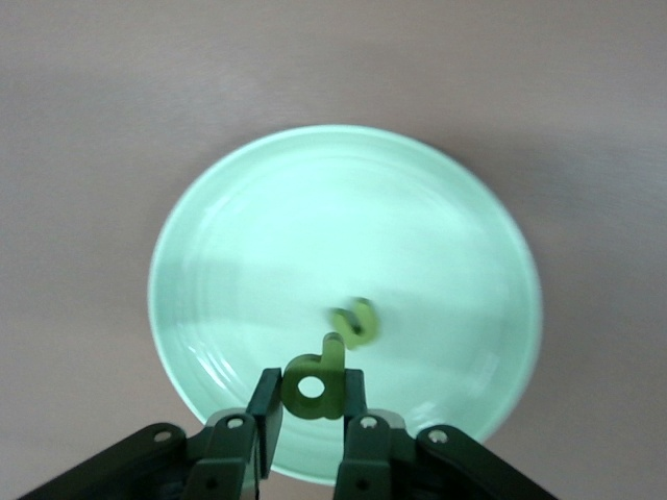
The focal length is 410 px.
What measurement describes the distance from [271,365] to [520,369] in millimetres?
137

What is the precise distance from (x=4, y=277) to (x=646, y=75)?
14.60 inches

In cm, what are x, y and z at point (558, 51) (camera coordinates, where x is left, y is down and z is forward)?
(-10.4, -9.5, 18.8)

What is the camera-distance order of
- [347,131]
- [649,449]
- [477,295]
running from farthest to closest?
1. [649,449]
2. [477,295]
3. [347,131]

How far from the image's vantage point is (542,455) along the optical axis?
9.62 inches

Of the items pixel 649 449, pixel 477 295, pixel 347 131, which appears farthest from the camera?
pixel 649 449

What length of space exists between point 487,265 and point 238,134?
0.475ft

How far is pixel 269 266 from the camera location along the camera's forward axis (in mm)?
222

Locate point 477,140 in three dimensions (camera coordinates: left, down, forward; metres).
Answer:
(-0.071, -0.057, 0.201)

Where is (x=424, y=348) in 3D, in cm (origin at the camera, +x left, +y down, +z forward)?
(-4.9, 5.3, 22.5)

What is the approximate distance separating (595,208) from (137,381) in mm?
288

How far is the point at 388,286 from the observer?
0.719 ft

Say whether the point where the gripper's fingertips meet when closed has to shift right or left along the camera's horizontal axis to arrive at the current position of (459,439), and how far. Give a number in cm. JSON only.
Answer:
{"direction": "right", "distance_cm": 4.3}

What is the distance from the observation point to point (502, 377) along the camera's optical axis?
0.209m

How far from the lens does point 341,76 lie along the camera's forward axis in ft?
0.656

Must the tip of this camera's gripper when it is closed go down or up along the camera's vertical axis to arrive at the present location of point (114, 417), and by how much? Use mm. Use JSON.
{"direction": "down", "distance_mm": 48}

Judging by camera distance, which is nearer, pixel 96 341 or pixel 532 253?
pixel 532 253

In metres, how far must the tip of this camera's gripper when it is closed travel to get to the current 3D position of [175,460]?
0.067

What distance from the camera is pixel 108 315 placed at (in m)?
0.250

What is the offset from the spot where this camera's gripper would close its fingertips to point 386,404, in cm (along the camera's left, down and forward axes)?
(-3.9, 2.6, 7.2)

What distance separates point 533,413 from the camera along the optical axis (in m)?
0.237

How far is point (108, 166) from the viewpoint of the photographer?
0.736 ft

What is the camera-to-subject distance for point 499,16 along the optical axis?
0.612ft

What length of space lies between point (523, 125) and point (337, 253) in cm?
11.3

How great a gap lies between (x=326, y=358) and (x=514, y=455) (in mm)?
169

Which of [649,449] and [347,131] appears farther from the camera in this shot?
[649,449]
